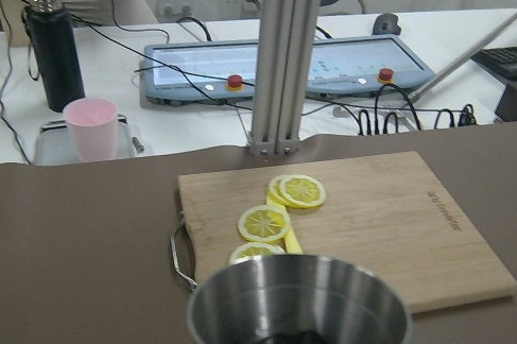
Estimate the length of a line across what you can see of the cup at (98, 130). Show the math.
Actual span ≈ 6.7 cm
Edge pixels: (68, 130), (117, 130)
Span in the image = 117 - 68 = 49 px
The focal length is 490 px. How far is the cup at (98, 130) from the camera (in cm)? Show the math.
Depth = focal length * actual span / span in the image = 490 * 6.7 / 49 = 67.0 cm
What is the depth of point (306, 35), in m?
0.570
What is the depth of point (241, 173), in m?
0.624
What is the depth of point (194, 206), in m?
0.575
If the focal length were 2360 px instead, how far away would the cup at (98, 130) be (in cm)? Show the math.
Depth = focal length * actual span / span in the image = 2360 * 6.7 / 49 = 322.7 cm
